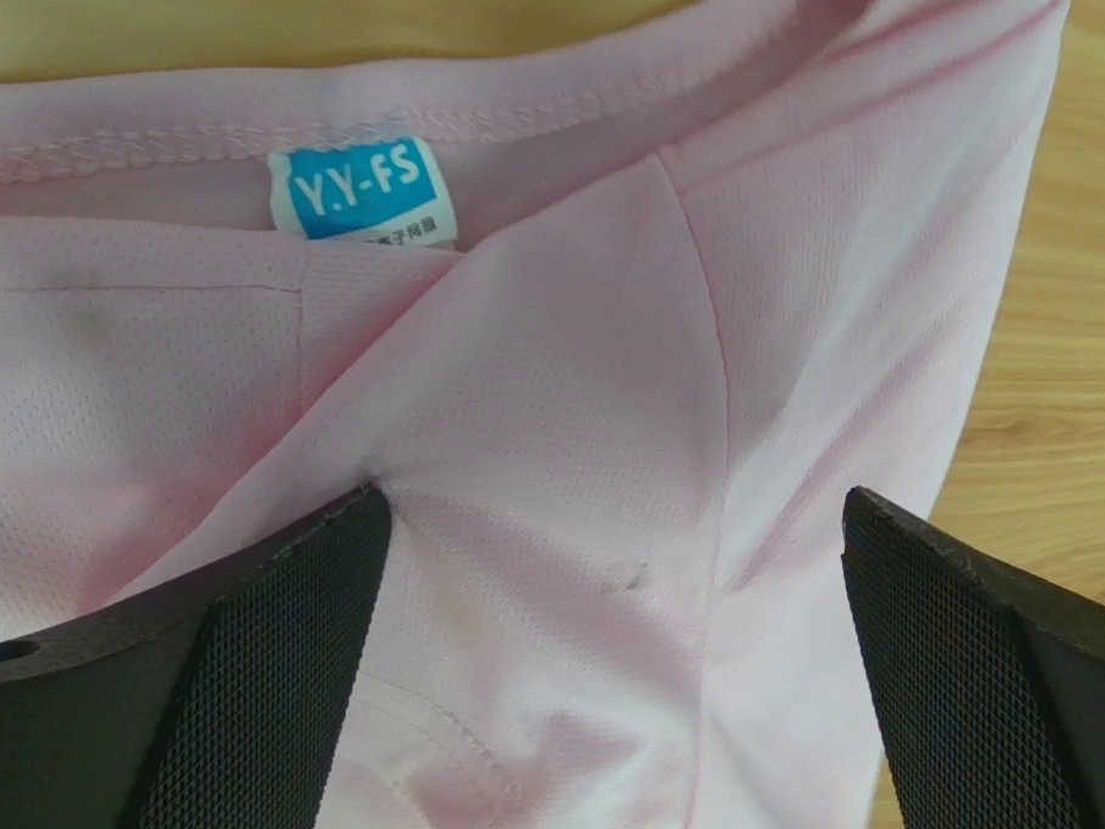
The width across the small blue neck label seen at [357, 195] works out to 1.4 centimetres.
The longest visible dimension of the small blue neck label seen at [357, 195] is 2.6 centimetres.
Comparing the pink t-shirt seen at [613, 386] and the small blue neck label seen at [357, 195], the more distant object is the pink t-shirt.
